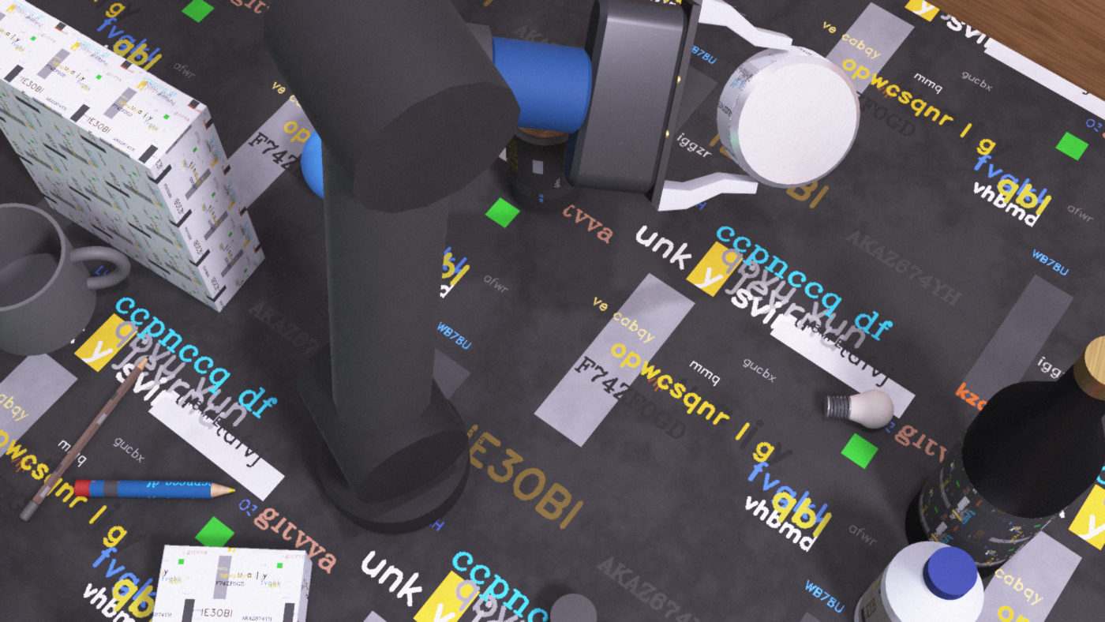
- the bottle located at (924, 587) distance from lens: 84.5 centimeters
- estimated 3D distance, the can located at (788, 117) to the mug located at (32, 271): 60.4 centimeters
- the box located at (124, 155) to the bottle located at (924, 587) straight line: 57.4 centimeters
- the mug located at (32, 271) depth estimate: 107.2 centimeters
- the point at (251, 598) distance from the point at (867, 409): 45.8 centimeters
- the box located at (124, 155) observed depth: 88.1 centimeters
- deeper object, the point at (141, 238) vs the can located at (788, 117): The point at (141, 238)
